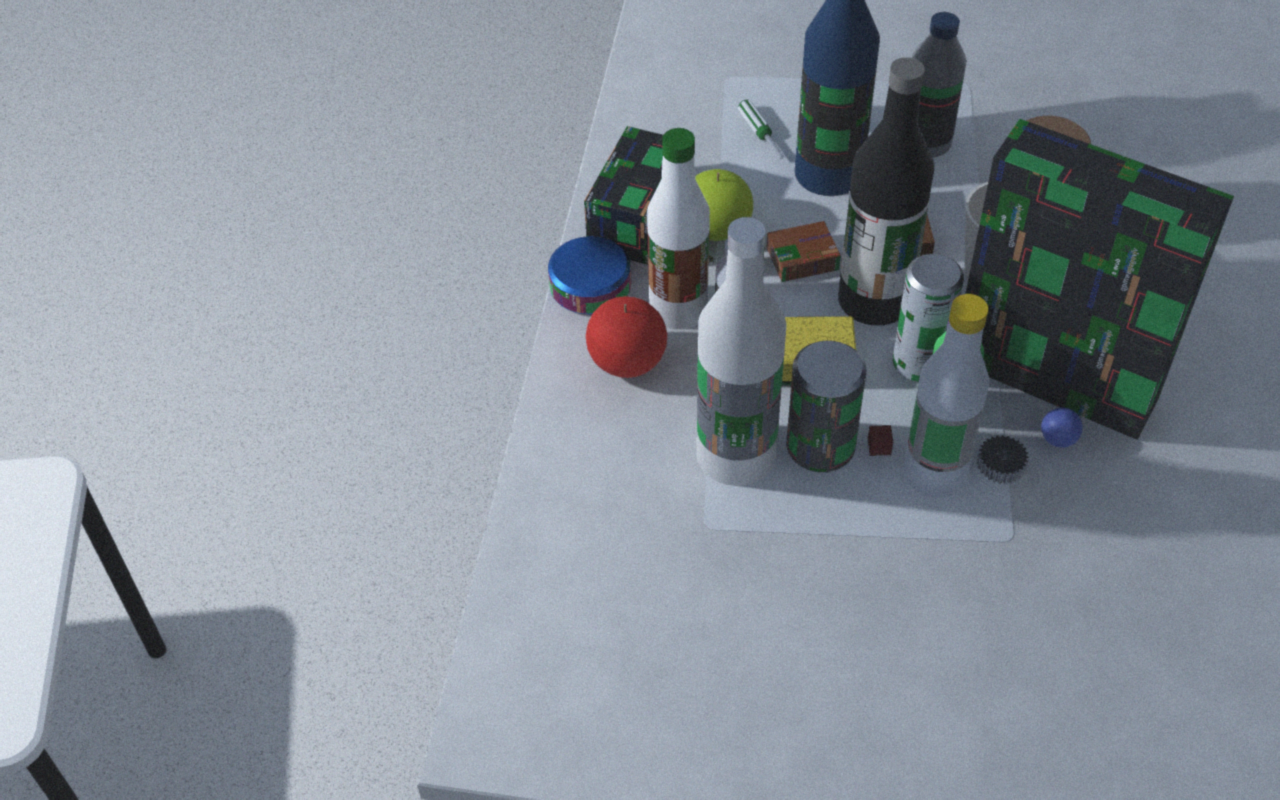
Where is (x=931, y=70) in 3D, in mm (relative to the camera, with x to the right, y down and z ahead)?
(307, -347, 1696)

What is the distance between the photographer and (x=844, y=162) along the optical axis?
5.624 ft

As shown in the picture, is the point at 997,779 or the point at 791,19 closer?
the point at 997,779

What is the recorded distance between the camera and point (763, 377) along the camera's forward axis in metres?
1.40

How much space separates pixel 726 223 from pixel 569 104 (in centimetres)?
158.7

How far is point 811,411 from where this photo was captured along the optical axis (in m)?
1.45

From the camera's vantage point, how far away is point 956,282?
1.49 m

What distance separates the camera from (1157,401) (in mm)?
1563

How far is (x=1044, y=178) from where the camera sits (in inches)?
54.08

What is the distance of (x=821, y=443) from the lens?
1.48 meters

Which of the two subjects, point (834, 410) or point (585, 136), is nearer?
point (834, 410)

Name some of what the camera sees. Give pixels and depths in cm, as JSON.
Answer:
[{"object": "bottle", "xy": [887, 204], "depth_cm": 150.1}, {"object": "cube", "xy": [880, 440], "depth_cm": 151.7}]

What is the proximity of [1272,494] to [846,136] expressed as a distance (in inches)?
21.78

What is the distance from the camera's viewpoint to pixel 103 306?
2.87m

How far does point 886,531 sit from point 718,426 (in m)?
0.18

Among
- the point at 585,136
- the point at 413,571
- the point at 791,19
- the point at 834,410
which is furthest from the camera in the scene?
the point at 585,136

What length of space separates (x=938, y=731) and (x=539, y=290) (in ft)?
5.42

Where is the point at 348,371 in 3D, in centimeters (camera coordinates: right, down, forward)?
(-50.1, -4.9, 276.5)
